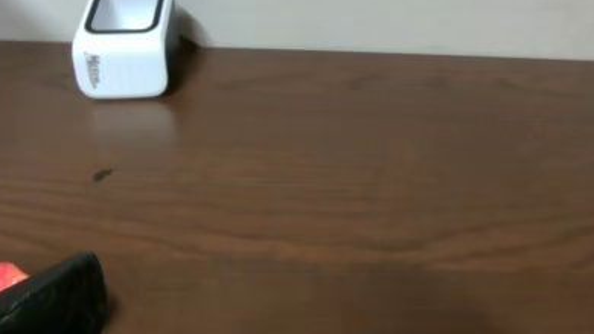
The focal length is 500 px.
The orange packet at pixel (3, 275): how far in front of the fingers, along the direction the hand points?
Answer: Looks like 134 millimetres.
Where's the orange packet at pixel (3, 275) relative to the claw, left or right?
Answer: It's left for the orange packet at pixel (3, 275).
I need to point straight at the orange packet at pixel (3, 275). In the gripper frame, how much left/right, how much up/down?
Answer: It's 189 millimetres to the left and 117 millimetres down.
